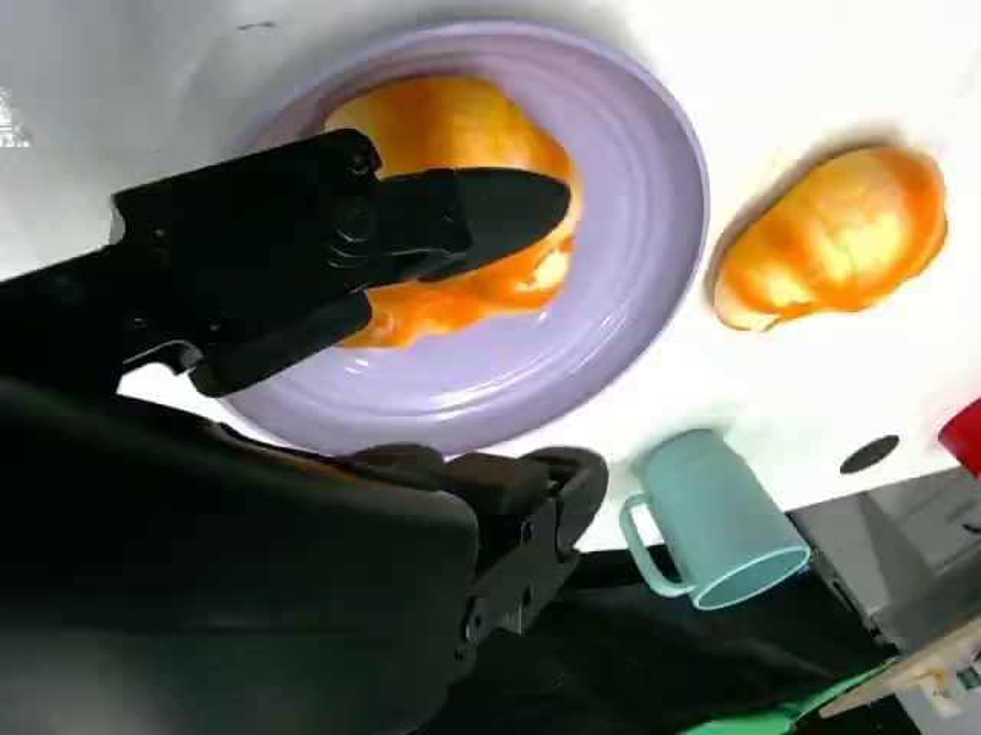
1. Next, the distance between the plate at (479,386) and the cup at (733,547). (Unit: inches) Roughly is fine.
approximately 7 inches
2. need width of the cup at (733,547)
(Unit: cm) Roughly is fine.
approximately 9 centimeters
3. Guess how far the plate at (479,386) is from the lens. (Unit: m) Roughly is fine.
approximately 0.28 meters
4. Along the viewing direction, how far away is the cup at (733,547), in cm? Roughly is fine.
approximately 35 centimeters
